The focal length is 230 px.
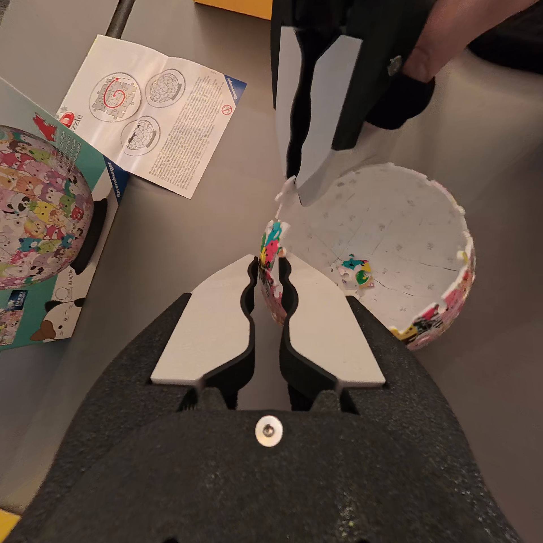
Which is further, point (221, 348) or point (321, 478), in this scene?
point (221, 348)

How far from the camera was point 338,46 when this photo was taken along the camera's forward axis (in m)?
0.098

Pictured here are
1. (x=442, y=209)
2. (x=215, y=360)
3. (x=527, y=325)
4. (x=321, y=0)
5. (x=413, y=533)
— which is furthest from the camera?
(x=527, y=325)

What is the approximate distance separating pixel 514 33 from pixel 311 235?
283 millimetres

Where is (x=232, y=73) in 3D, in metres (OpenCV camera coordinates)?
(-0.045, -0.229, 0.263)

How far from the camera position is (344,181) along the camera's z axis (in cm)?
15.9

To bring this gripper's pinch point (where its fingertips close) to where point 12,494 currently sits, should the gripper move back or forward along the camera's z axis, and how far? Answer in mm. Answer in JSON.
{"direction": "forward", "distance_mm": 88}

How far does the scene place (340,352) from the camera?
71mm

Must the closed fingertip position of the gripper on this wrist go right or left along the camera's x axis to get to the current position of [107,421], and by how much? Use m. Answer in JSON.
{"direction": "left", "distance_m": 0.038}

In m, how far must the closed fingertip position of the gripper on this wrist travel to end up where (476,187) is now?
0.231

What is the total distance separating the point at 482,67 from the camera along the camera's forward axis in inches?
9.30

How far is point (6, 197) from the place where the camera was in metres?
0.163

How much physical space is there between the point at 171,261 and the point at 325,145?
0.631 feet

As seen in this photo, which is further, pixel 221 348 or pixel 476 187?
pixel 476 187

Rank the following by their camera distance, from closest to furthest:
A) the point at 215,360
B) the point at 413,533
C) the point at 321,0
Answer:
the point at 413,533 < the point at 215,360 < the point at 321,0

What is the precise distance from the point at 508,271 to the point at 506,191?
79 millimetres

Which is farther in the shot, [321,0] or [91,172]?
[91,172]

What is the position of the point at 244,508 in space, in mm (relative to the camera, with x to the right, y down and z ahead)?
(-5, 41, 40)

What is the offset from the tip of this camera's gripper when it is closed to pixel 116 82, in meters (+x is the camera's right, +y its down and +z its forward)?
(-0.185, -0.218, 0.129)

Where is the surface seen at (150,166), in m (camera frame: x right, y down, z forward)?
(-0.136, -0.118, 0.255)

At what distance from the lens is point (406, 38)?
3.24 inches

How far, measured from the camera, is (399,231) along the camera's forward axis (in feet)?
0.517

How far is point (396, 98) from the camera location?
110 mm

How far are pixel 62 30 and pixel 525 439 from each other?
0.674m

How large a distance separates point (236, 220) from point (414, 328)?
19.1 cm

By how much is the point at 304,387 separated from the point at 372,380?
0.020 metres

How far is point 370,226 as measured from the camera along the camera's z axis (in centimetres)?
17.0
